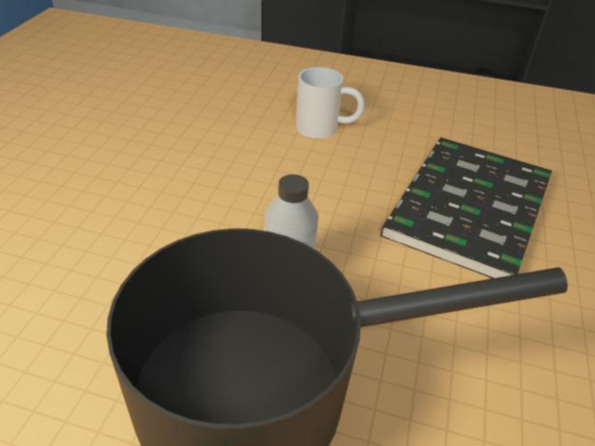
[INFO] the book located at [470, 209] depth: 720 millimetres
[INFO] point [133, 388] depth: 391 millimetres
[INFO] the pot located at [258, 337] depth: 567 millimetres
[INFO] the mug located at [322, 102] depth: 817 millimetres
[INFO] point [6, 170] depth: 758 millimetres
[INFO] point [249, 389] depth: 522 millimetres
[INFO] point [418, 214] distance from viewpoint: 707 millimetres
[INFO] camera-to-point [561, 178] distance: 811 millimetres
